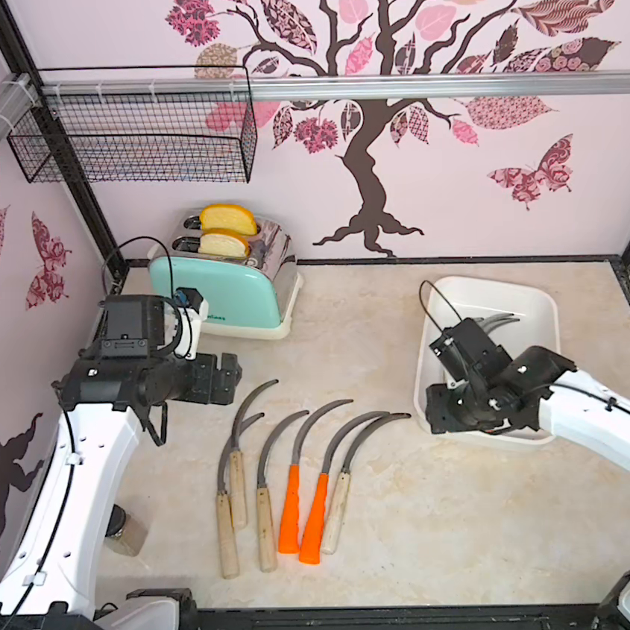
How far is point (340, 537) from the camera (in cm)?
84.9
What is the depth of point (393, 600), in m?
0.80
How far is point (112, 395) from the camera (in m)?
0.51
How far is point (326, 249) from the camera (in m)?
1.26
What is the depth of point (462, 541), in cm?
85.4
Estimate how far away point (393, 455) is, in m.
0.94
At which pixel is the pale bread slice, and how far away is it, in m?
(221, 243), 0.997 m
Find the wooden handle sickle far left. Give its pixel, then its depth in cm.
(229, 546), 83.1 cm
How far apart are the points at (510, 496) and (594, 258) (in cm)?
67.1
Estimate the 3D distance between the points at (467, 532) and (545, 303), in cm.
46.8
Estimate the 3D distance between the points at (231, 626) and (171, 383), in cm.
38.1
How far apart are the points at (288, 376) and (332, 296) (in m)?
0.22
